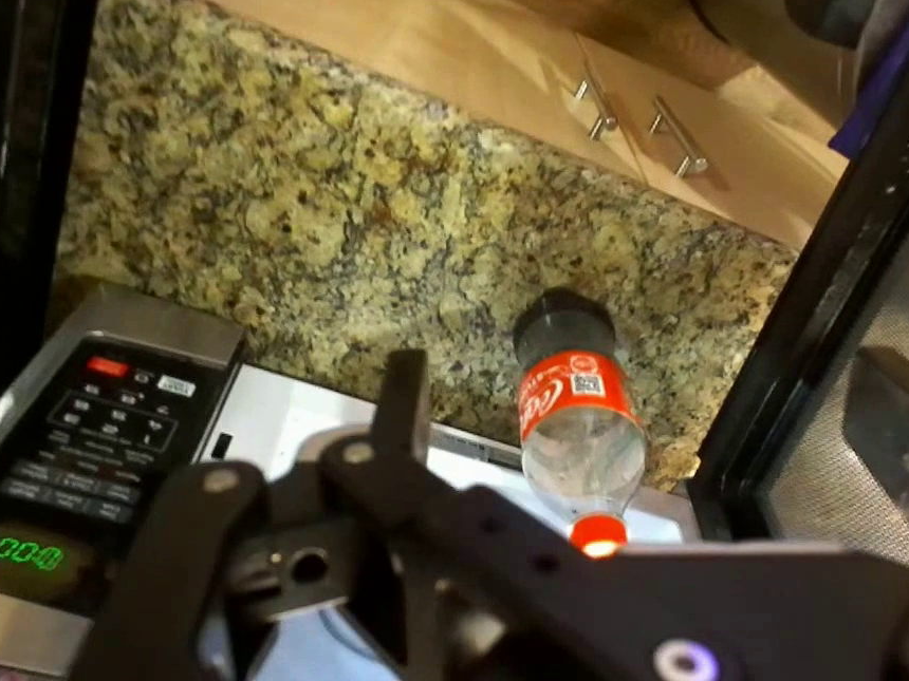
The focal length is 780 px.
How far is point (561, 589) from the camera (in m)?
0.081
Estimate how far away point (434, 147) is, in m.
0.500
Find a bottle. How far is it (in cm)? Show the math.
Position in the image: (578, 417)
Endpoints: (519, 425), (635, 415)
Size in the image = sqrt((635 - 519)^2 + (425 - 415)^2) = 116 px
True size: about 6.8 cm
Depth = focal length * true size / size in the image = 780 * 6.8 / 116 = 45.7 cm
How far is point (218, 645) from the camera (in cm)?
8.1
